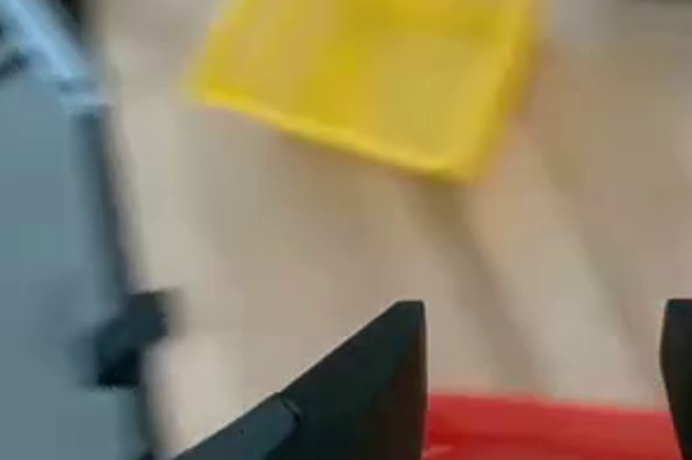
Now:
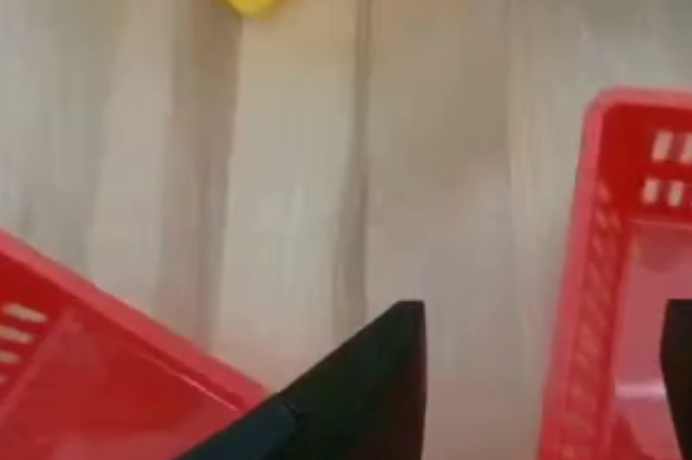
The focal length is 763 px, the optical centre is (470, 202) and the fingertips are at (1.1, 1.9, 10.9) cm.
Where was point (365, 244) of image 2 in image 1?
[636, 311]
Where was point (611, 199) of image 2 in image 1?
out of view
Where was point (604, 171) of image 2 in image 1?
out of view
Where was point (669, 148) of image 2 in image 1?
out of view
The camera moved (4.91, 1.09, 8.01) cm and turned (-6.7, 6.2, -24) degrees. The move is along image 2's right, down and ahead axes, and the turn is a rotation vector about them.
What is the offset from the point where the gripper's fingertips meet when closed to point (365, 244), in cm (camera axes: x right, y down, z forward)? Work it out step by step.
Same point in image 1: (636, 311)
Lens distortion: small
With the camera's turn undone = (636, 311) rotated by (6.7, -6.2, 24) degrees = (513, 262)
Disparity in x = 513 - 365 = 148 px
Pixels from centre = 513 - 470 = 43 px
Depth = (focal length * move right - pixels from centre * move ahead) / disparity = (763 * 4.91 - 43 * 8.01) / 148 = (3746.33 - 344.43) / 148 = 3401.9 / 148 = 23.0 cm
Right of the camera = (x - centre x) * depth / focal length = (365 - 470) * 23.0 / 763 = -3.2 cm
Down from the camera = (y - centre y) * depth / focal length = (244 - 202) * 23.0 / 763 = 1.3 cm
Offset = (right, down, depth) - fingertips = (-3.2, 1.3, 23.0) - (1.1, 1.9, 10.9) = (-4.3, -0.6, 12.1) cm
Is that point where the fingertips would close? no
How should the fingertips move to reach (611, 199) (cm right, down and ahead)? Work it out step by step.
Same point in image 1: out of view, so can't triangulate
Depth by eye ≈ 19.9 cm
Right of the camera = (x - centre x) * depth / focal length = (611 - 470) * 19.9 / 763 = 3.7 cm
Down from the camera = (y - centre y) * depth / focal length = (199 - 202) * 19.9 / 763 = -0.1 cm
Offset = (right, down, depth) - fingertips = (3.7, -0.1, 19.9) - (1.1, 1.9, 10.9) = (2.6, -2.0, 9.0) cm
Is that point where the fingertips would close? no
